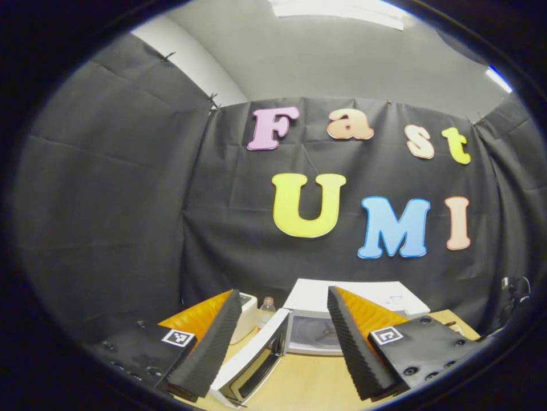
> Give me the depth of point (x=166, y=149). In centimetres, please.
The distance between the lens and point (x=166, y=149) is 80.9 centimetres.
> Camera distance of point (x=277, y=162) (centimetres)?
Point (x=277, y=162) appears at a camera distance of 93.4 centimetres.
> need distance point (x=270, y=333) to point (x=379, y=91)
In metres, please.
The estimated distance from point (x=379, y=91) to point (x=270, y=333) is 2.862 metres.
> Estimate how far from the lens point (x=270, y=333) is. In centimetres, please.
Measured from the camera, point (x=270, y=333) is 30.3 centimetres away.
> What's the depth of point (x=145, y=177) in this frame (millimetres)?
Point (x=145, y=177) lies at roughly 702 millimetres from the camera.
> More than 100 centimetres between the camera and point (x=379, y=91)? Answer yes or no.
yes
